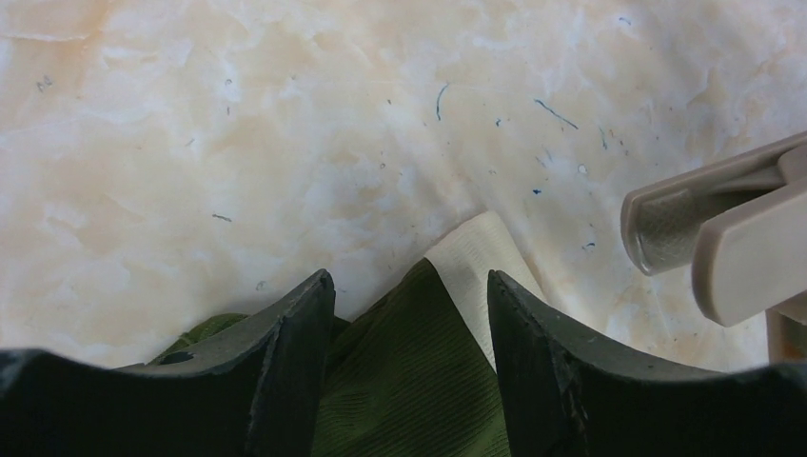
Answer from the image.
Q1. Sideways, where's the beige clip compared to the fingertips, in cm?
A1. 5.0 centimeters to the right

Q2. Give the depth of the beige clip relative to the camera. Use cm.
A2. About 6.6 centimeters

